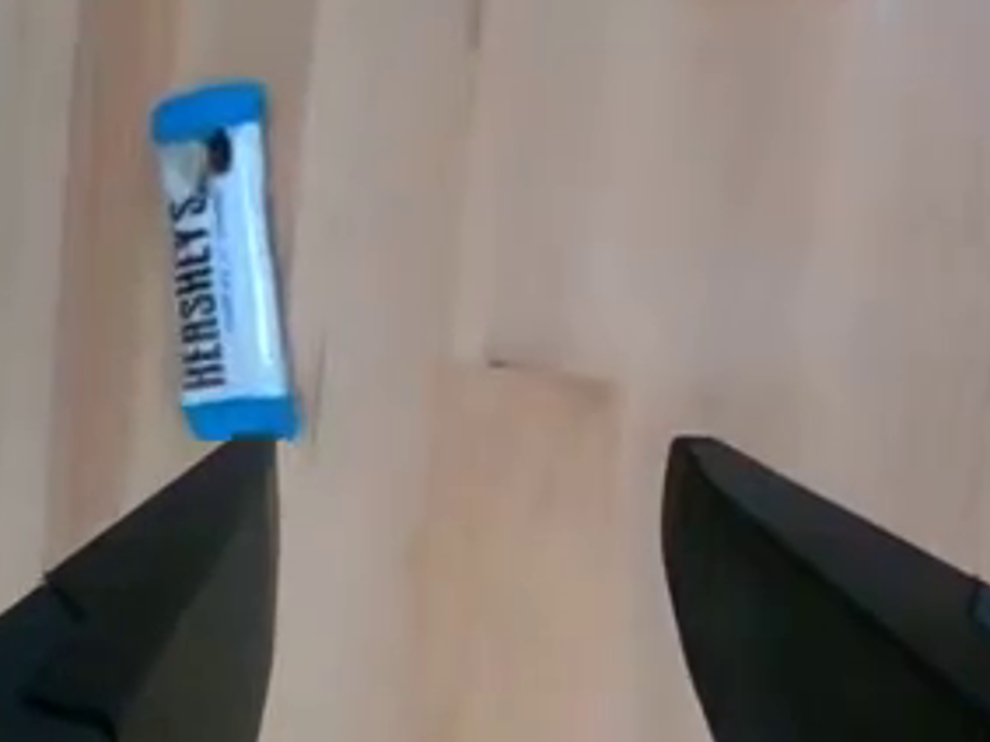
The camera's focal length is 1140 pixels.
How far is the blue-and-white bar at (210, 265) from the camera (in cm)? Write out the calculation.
Actual size ≈ 2.8 cm
Edges: (172, 270), (273, 259)
Size in the image = √((273 − 172)² + (270 − 259)²) = 102 px
Depth = focal length × actual size ÷ size in the image = 1140 × 2.8 ÷ 102 = 31.3 cm
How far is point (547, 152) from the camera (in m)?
0.280
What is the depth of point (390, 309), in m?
0.295
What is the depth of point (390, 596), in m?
0.292
